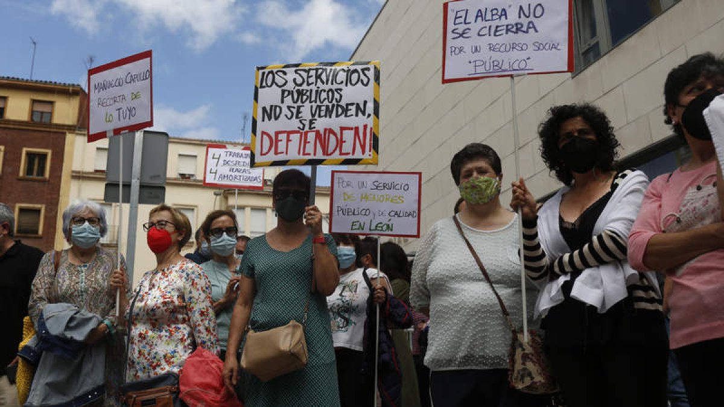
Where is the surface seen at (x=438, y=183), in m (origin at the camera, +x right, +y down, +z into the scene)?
(1.78, -0.46, 14.54)

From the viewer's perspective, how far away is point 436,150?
14.8 meters

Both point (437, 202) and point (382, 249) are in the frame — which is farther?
point (437, 202)

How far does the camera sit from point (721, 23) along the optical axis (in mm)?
7051

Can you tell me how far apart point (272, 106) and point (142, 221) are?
37818 mm

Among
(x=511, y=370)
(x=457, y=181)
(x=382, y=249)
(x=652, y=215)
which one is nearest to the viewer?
(x=652, y=215)

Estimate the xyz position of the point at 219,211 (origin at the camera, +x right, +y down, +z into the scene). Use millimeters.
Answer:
(-1320, 78, 5793)

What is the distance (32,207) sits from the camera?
124ft

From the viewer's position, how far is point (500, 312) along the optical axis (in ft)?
10.6

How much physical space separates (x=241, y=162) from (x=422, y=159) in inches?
234

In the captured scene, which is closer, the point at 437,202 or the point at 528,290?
the point at 528,290

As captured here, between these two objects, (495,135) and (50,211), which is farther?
(50,211)

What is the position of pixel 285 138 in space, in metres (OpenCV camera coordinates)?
(-0.57, -0.48, 4.64)

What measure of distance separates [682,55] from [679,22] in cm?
42

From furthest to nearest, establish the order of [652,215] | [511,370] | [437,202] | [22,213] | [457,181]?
[22,213] > [437,202] > [457,181] > [511,370] > [652,215]

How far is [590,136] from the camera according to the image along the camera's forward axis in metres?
3.08

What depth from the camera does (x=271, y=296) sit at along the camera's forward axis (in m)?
3.54

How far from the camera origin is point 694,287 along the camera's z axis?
7.20 feet

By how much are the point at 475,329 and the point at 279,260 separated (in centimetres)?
118

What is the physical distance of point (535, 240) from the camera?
3008 millimetres

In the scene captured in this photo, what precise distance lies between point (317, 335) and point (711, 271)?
2.04 meters

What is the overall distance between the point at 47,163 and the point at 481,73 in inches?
1596

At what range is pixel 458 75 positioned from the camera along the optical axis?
13.0 ft
